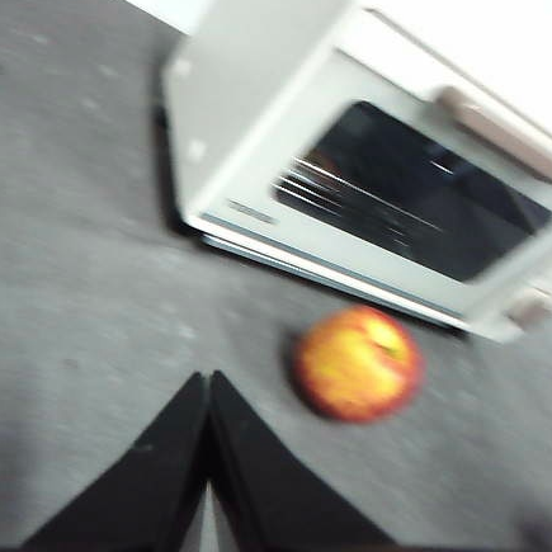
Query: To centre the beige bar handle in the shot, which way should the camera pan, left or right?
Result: right
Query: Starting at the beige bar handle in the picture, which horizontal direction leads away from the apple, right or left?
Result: right
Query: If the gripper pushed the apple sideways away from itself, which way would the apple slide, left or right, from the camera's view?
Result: right
